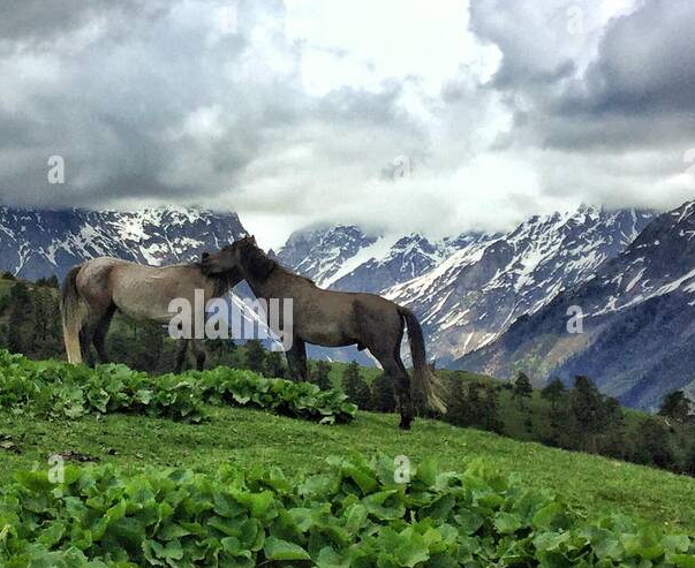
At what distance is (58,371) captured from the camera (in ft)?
74.6

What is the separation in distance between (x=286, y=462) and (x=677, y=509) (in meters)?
6.43

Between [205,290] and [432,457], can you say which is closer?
[432,457]

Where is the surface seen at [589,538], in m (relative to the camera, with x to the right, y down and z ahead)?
(2.71, 2.89, 12.43)

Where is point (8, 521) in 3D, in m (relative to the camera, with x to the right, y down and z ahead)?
(-3.76, 2.64, 11.64)

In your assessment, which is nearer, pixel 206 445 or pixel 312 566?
pixel 312 566

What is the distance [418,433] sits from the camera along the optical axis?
2397 centimetres

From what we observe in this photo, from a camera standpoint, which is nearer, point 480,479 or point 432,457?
point 480,479

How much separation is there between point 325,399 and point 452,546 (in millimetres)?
12293

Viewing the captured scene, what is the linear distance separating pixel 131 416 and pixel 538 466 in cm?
798

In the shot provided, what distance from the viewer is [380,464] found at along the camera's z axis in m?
14.5

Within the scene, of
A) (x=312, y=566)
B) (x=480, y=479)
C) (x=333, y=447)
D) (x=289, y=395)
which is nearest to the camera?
(x=312, y=566)

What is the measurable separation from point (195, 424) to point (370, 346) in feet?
18.3

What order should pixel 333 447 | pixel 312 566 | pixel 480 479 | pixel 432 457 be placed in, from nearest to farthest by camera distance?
pixel 312 566 → pixel 480 479 → pixel 432 457 → pixel 333 447

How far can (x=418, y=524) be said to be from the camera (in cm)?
1250

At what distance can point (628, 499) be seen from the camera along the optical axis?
736 inches

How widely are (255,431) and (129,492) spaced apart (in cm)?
891

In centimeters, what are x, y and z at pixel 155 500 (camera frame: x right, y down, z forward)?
(-225, 254, 1247)

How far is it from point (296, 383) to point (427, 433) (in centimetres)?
313

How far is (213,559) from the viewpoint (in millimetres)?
11942

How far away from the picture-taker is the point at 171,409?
21.9 m

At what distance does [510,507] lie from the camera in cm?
1380

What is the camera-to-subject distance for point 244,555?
11930 mm
